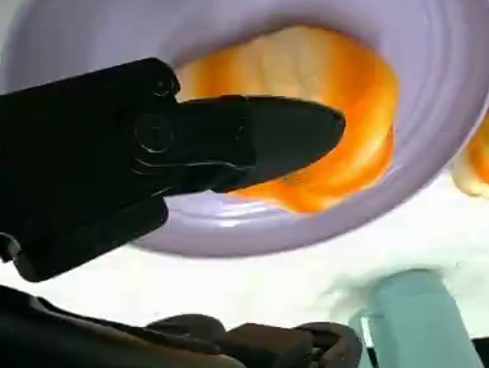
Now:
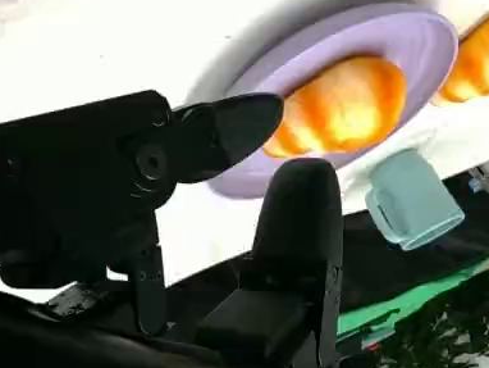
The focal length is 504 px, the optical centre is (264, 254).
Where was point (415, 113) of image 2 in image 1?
[425, 184]
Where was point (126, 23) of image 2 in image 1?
out of view
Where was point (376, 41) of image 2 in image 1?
[359, 12]
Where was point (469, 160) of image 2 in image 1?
out of view
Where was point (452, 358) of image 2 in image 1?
out of view
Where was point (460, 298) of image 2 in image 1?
out of view
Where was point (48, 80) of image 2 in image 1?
out of view
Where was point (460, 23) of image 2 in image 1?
out of view
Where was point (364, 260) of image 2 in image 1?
out of view
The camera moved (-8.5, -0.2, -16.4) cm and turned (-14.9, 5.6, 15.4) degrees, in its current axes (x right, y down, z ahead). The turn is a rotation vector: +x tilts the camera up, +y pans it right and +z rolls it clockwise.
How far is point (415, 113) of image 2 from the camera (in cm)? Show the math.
Match in image 1: (425, 184)
Lens distortion: small
With the camera's turn undone = (425, 184) rotated by (14.9, -5.6, -15.4) degrees = (340, 10)
Disparity in y = 10 − 113 = -103 px
Pixels from centre = 10 − 254 = -244 px
Depth = (focal length × move down − pixels from centre × move ahead) ÷ disparity = (504 × (-0.2) − (-244) × (-16.4)) ÷ (-103) = (-100.8 − 4001.6) ÷ (-103) = -4102.4 ÷ (-103) = 39.8 cm
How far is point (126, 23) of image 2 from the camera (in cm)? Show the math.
Match in image 1: out of view, so can't triangulate
Estimated depth ≈ 22.7 cm
